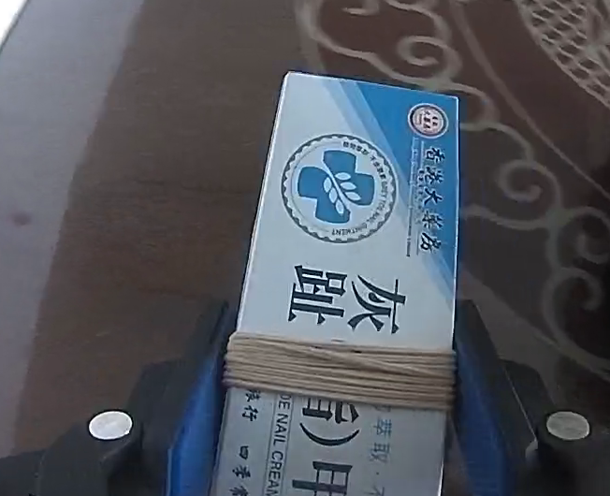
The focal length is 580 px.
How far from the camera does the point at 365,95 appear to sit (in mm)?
130

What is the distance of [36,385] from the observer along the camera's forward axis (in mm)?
128

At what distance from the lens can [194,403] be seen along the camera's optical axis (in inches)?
3.51

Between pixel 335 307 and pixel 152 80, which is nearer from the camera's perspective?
pixel 335 307

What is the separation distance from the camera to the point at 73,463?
0.236 feet

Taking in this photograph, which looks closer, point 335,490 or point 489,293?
point 335,490

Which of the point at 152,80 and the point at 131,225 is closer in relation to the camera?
the point at 131,225

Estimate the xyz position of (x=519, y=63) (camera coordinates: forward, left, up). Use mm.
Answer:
(179, -73, 61)

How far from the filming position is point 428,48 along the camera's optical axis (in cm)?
17.8

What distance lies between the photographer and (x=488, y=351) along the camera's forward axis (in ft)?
0.331

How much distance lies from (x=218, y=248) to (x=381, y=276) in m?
0.049

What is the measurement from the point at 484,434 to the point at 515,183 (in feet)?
0.304

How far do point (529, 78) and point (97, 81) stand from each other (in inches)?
5.52

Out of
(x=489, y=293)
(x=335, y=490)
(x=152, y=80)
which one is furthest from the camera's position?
(x=152, y=80)

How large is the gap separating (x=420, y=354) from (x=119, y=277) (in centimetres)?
7.7

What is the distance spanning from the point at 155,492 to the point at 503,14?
0.622ft

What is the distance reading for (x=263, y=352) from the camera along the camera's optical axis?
10.8 centimetres

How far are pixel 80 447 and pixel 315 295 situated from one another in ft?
0.178

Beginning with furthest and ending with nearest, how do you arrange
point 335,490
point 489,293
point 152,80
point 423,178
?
point 152,80 → point 489,293 → point 423,178 → point 335,490

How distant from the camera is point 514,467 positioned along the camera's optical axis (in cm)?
7.4

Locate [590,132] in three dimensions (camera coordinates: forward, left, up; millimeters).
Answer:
(168, -93, 35)

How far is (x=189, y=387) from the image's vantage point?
9.2cm

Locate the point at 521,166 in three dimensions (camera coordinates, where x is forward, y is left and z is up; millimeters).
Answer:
(160, -64, 23)
